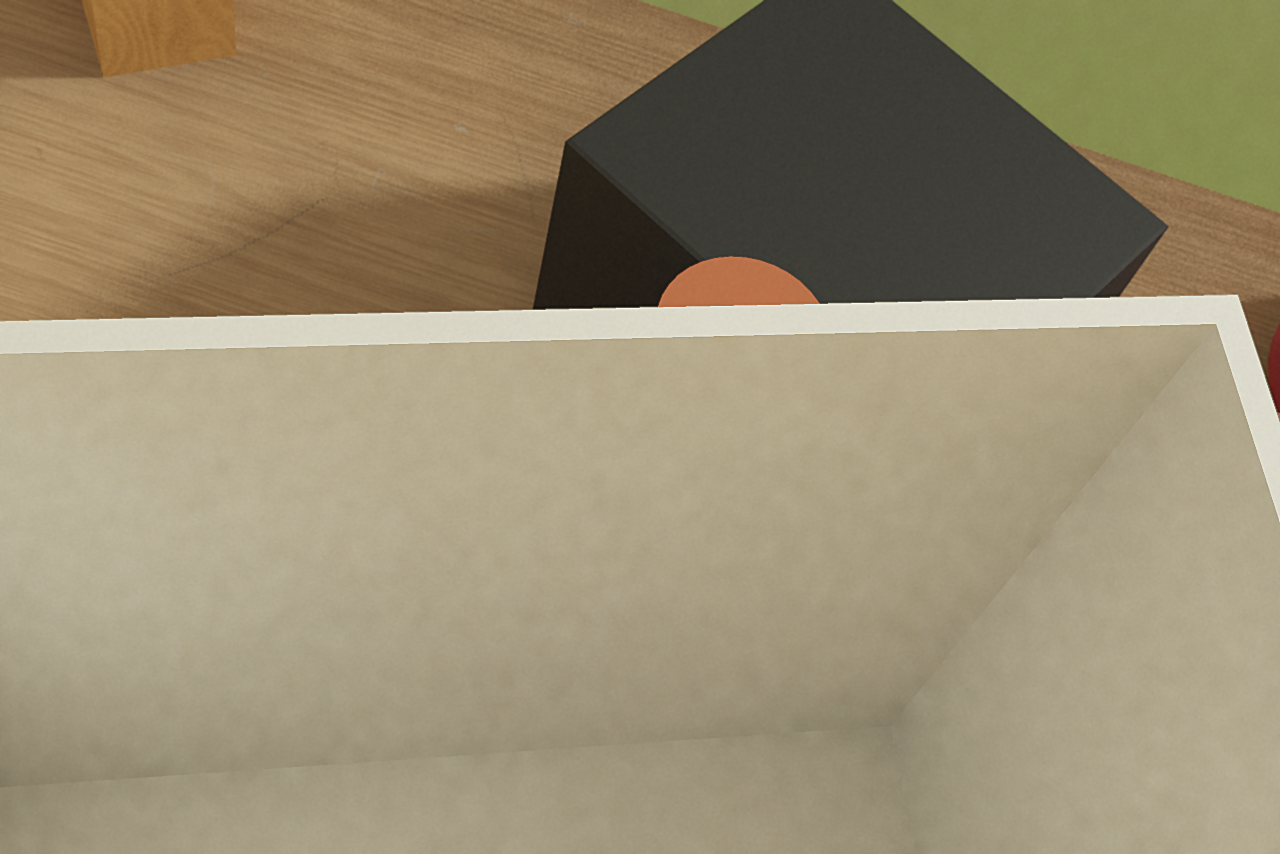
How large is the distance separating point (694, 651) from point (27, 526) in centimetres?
13.1

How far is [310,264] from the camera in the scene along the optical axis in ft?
1.44

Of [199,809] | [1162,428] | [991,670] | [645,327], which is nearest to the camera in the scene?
[645,327]

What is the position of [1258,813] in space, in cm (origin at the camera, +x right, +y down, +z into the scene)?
(8.5, 5.3, 24.9)

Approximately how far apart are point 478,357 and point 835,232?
141mm

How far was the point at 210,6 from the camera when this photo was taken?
0.45m

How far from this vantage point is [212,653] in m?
0.32

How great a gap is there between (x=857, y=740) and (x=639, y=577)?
108mm

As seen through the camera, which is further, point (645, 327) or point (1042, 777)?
point (1042, 777)

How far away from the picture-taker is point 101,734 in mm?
344

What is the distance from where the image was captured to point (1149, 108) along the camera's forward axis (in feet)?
2.72

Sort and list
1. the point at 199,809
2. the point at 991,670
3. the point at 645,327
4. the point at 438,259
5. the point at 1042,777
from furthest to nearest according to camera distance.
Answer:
the point at 438,259
the point at 199,809
the point at 991,670
the point at 1042,777
the point at 645,327

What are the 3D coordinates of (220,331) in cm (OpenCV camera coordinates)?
(-5.3, -1.2, 23.0)

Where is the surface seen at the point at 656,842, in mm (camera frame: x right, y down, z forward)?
(3, 87, 378)

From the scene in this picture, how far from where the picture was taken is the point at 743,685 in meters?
0.36

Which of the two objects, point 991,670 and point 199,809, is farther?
point 199,809

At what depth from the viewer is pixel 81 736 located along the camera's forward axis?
0.34 meters

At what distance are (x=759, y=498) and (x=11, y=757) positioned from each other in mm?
162

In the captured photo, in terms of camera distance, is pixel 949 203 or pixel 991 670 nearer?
pixel 991 670

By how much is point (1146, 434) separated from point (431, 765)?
0.17 m

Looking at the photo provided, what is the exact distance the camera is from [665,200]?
36.0 centimetres

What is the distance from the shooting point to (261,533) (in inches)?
10.89

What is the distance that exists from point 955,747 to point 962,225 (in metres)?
0.10
